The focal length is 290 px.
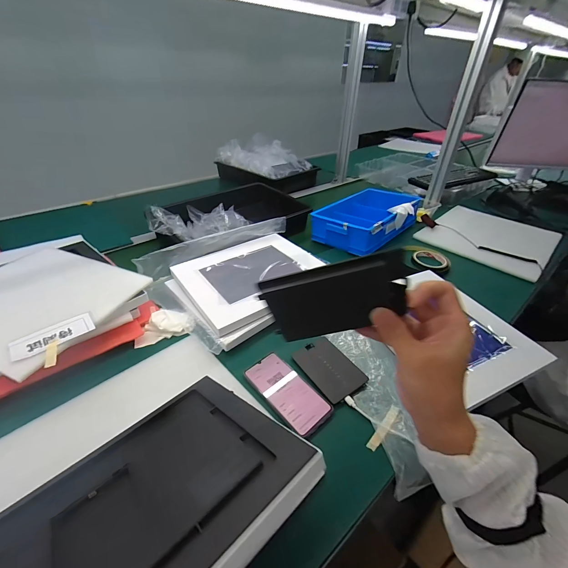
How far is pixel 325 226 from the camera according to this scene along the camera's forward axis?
816 mm

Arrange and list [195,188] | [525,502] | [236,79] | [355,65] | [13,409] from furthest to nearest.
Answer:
1. [195,188]
2. [236,79]
3. [355,65]
4. [13,409]
5. [525,502]

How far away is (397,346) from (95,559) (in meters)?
0.309

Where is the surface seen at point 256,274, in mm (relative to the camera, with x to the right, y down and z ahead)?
(-63, -22, 666)

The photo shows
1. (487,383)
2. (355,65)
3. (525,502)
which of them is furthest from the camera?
(355,65)

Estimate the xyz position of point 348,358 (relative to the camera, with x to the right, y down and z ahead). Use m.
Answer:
(0.117, 0.136, 0.527)

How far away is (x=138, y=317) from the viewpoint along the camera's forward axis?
1.846 feet

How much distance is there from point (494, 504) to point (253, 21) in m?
1.470

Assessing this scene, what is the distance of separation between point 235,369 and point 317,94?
1.150 metres

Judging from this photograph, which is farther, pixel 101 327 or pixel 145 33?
pixel 145 33

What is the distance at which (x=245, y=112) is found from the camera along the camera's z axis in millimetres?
1288

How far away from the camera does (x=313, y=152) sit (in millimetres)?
1280

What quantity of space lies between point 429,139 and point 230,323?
194.3cm

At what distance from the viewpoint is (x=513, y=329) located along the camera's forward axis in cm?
56.9

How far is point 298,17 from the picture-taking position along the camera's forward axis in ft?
3.434

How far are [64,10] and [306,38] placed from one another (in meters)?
0.871

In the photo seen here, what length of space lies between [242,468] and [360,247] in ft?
2.098

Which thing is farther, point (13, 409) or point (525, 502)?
point (13, 409)

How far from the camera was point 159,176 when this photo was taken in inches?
53.72

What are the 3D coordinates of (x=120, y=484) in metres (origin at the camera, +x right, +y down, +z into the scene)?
(-0.176, 0.215, 0.312)

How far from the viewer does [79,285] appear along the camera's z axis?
57.7 cm

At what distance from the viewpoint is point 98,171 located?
1320mm

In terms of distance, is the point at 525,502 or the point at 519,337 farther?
the point at 519,337
